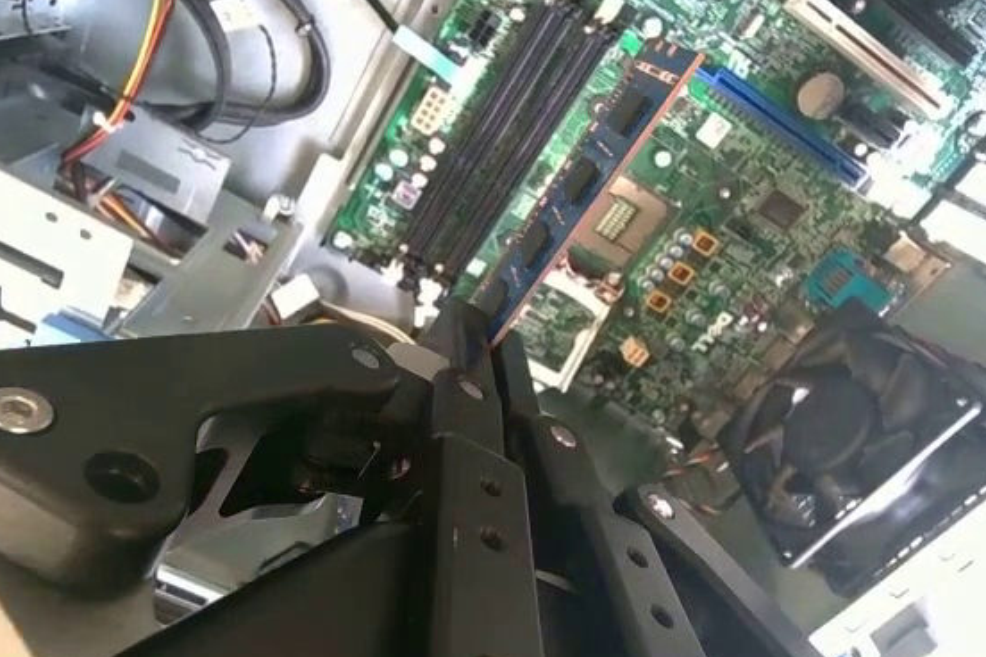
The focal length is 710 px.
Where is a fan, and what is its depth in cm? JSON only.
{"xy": [863, 440], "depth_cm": 27.3}
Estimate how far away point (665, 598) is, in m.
0.083
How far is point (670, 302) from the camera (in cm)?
36.2
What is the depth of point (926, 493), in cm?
25.5
